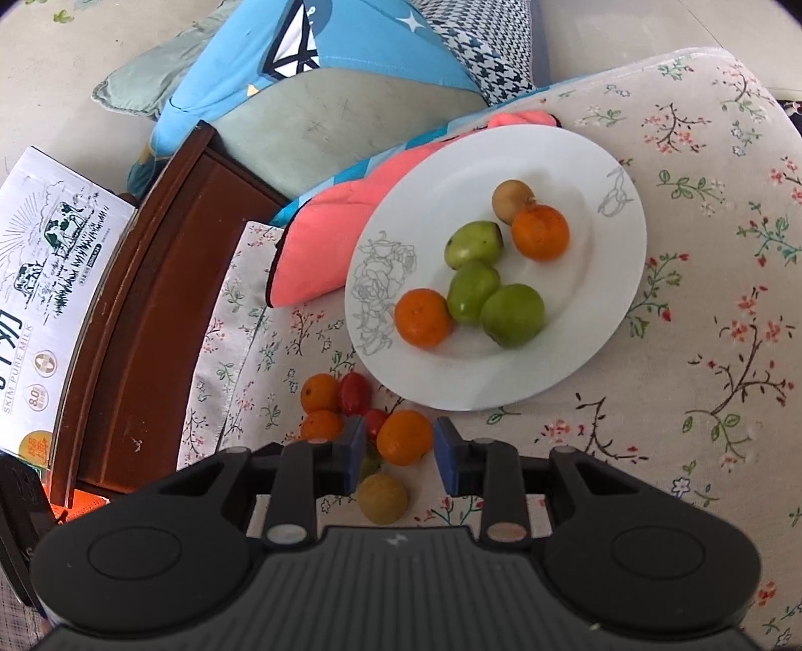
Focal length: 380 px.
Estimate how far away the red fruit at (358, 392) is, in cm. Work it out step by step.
Physical size: about 2.2 cm
Edge pixels: (338, 394), (371, 392)
Size in pixels = sqrt((371 - 338)^2 + (394 - 392)^2) = 33 px
Depth = focal length * physical size / size in pixels = 380 * 2.2 / 33 = 25.3 cm
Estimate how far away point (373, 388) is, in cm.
24.9
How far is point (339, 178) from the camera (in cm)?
43.3
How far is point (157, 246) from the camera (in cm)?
36.4
